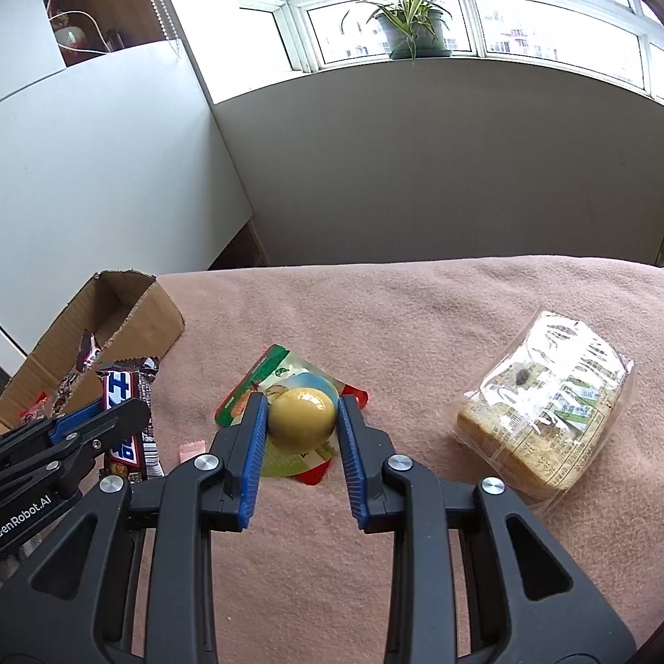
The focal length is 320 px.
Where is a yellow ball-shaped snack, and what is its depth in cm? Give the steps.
Pixel: (303, 413)
Edge pixels: (301, 387), (301, 453)
Size in pixels = 453 - 387 = 66 px
Actual size ≈ 2.5 cm
Distance = focal length * actual size / size in pixels = 320 * 2.5 / 66 = 12.1 cm
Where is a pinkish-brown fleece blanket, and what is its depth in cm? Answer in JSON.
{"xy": [301, 584], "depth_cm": 13.2}
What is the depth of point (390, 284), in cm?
26.7
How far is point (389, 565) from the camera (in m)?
0.13
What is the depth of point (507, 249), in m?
0.59
